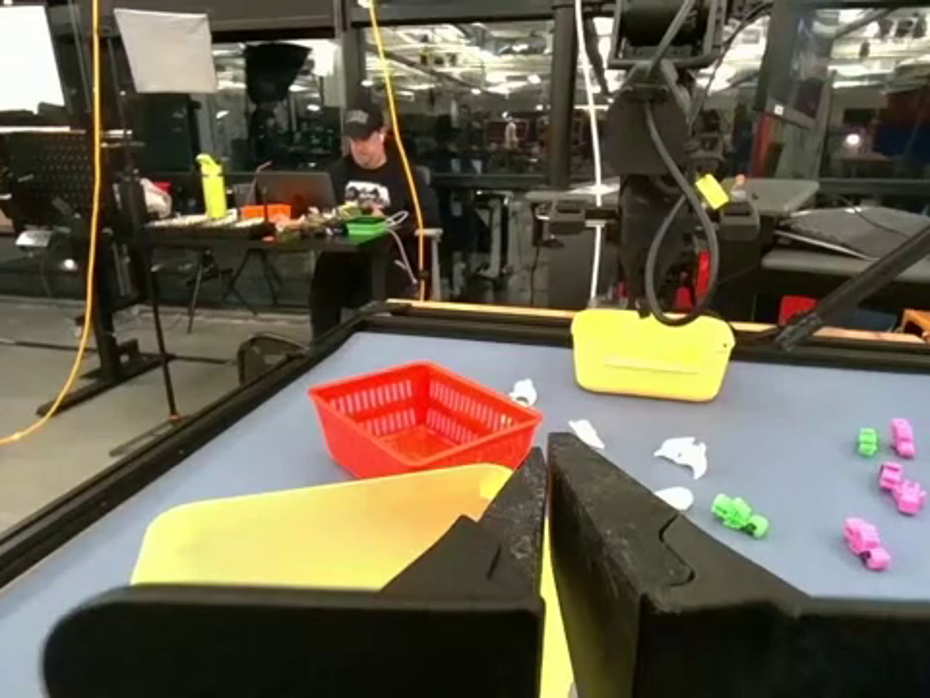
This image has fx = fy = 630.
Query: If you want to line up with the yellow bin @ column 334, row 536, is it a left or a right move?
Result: Left.
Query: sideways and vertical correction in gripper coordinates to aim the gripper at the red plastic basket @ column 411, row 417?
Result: Left 2.4 in, then down 7.0 in.
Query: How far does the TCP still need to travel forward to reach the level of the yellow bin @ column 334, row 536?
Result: Roughly 7.2 in.
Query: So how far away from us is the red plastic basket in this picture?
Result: Roughly 21.3 in.
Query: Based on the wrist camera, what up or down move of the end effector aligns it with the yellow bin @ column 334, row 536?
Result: Down 5.8 in.
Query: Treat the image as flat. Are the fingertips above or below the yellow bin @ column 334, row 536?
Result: Above.
